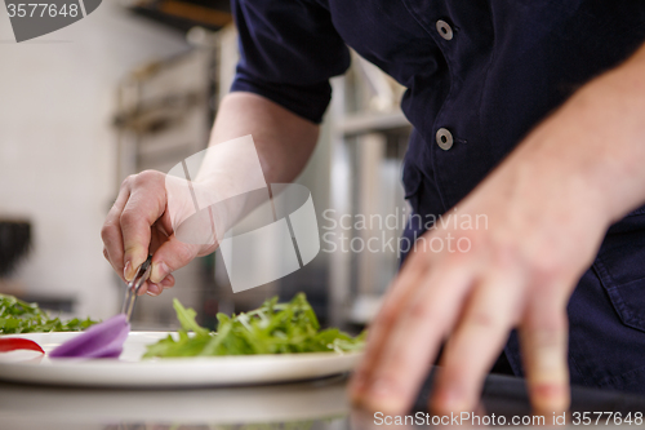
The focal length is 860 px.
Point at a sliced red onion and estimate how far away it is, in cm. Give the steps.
Location: (97, 340)
Edges: (52, 357), (129, 328)
Span in pixels = √((129 − 52)² + (357 − 328)²) = 82 px
Physical span ≈ 5.3 cm
Distance from the camera = focal length × physical span / span in pixels = 860 × 5.3 / 82 = 55.6 cm
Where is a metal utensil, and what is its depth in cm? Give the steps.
Location: (136, 287)
Edges: (125, 317), (150, 256)
Span in pixels = √((150 − 125)² + (317 − 256)²) = 66 px
Physical span ≈ 5.6 cm
Distance from the camera = focal length × physical span / span in pixels = 860 × 5.6 / 66 = 73.0 cm
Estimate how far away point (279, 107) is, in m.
0.997
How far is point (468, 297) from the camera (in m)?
0.441
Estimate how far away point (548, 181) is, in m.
0.446
